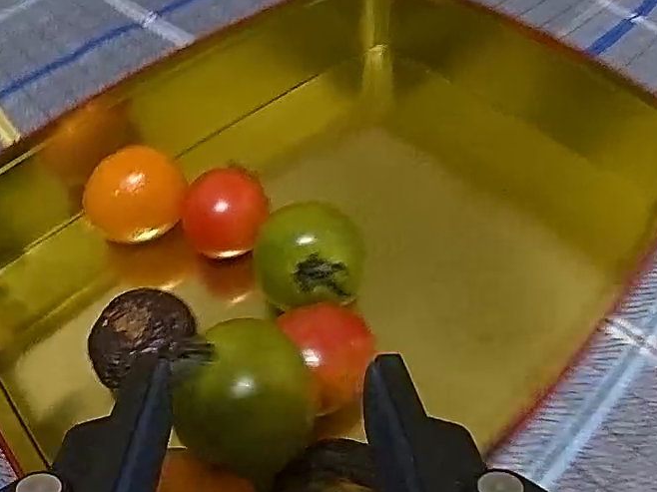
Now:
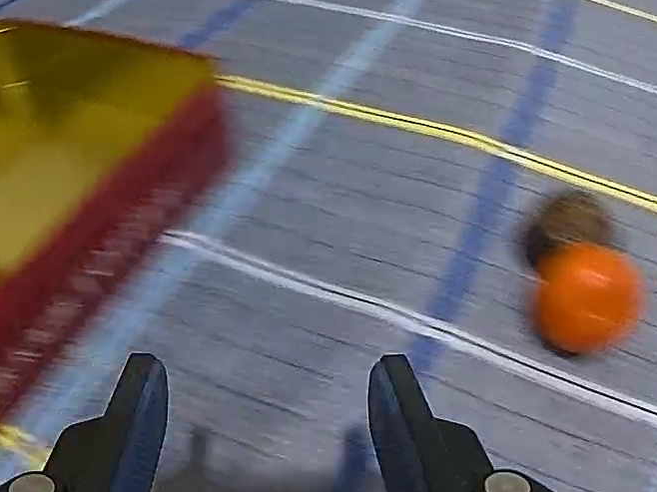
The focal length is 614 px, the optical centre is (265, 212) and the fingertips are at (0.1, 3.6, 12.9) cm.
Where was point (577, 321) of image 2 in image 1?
out of view
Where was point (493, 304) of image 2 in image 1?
out of view
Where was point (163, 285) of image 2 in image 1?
[603, 391]
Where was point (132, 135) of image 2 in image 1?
[522, 156]
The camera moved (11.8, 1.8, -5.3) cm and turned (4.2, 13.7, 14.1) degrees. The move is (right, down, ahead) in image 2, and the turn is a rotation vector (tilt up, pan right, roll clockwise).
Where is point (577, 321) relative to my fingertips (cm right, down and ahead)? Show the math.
Same point in image 1: out of view, so can't triangulate
Estimated depth ≈ 18.2 cm
Right of the camera ≈ 10.3 cm
Down from the camera ≈ 3.6 cm
Offset = (right, down, depth) - fingertips = (10.3, 3.6, 18.2) - (0.1, 3.6, 12.9) = (10.2, 0.0, 5.3) cm
Would the fingertips close on that exact spot? no
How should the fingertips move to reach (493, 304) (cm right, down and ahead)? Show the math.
Same point in image 1: out of view, so can't triangulate
Estimated depth ≈ 21.7 cm
Right of the camera ≈ 8.6 cm
Down from the camera ≈ 3.4 cm
Offset = (right, down, depth) - fingertips = (8.6, 3.4, 21.7) - (0.1, 3.6, 12.9) = (8.5, -0.2, 8.8) cm
Would the fingertips close on that exact spot? no
